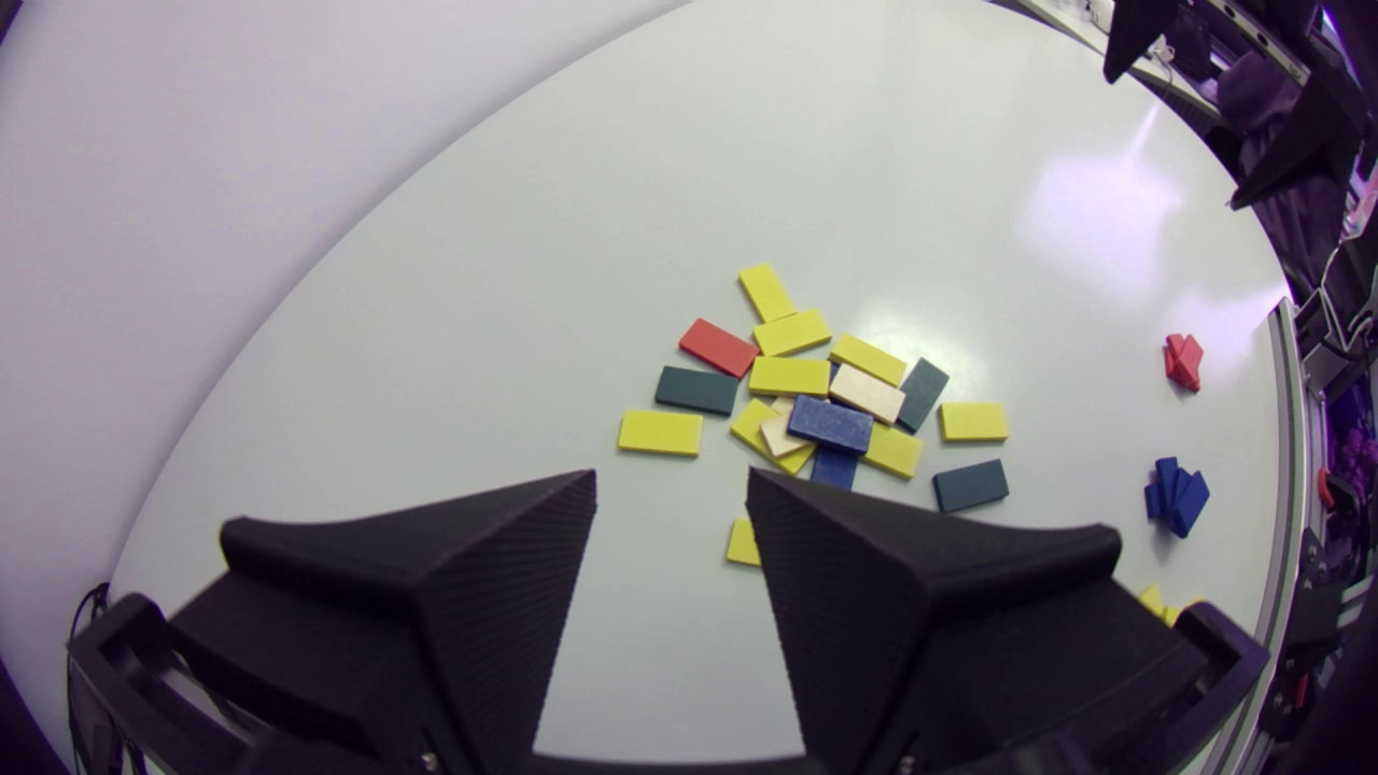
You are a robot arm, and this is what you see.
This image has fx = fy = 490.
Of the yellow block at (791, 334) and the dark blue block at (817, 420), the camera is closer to the dark blue block.
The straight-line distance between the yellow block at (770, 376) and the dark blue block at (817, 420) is 4 centimeters.
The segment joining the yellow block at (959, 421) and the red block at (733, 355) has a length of 13 centimeters.
